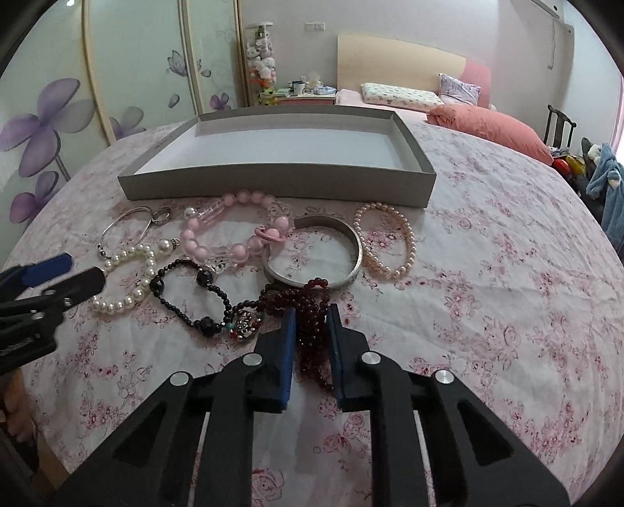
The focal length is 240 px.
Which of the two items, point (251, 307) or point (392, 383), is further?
point (251, 307)

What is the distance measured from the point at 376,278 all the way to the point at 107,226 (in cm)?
27.4

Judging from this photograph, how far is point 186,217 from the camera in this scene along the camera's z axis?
0.183m

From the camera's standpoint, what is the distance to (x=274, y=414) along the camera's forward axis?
9.4 cm

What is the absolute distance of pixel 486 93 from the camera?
1432mm

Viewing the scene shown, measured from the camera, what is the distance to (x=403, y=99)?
1.424 meters

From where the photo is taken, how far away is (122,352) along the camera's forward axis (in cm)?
10.8

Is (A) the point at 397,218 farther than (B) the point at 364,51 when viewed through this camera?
No

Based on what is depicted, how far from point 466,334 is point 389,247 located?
80 mm

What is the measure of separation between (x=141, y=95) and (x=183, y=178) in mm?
1210

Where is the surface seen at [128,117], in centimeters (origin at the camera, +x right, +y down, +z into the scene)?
(-88.1, -65.0, 76.4)

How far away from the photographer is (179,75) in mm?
1015

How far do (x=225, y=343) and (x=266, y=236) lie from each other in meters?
0.072

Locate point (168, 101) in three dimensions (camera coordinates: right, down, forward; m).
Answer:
(-0.837, -0.887, 1.011)

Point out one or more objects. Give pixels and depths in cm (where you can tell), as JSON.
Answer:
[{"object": "peach bead bracelet", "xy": [384, 238]}, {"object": "pink bead bracelet", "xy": [233, 230]}, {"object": "cloth", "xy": [507, 296], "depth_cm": 12.8}, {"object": "silver cuff", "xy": [316, 254], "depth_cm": 16.0}, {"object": "grey tray", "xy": [281, 181], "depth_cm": 18.8}]

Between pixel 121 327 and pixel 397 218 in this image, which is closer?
pixel 121 327

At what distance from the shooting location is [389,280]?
0.144m

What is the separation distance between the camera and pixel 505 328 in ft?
0.370
